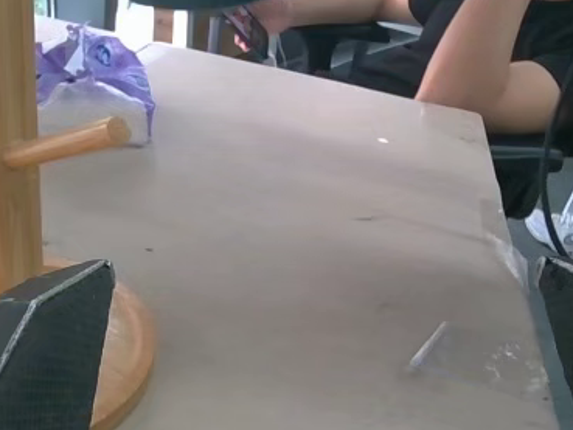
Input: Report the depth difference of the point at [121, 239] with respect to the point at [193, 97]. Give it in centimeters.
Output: -23.4
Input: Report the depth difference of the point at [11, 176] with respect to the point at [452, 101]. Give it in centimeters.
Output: -59.6
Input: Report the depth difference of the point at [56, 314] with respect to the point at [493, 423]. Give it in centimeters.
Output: -21.6
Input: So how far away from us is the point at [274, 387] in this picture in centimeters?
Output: 28.9
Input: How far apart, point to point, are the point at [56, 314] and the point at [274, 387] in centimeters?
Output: 22.5
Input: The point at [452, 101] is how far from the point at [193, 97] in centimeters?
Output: 37.6
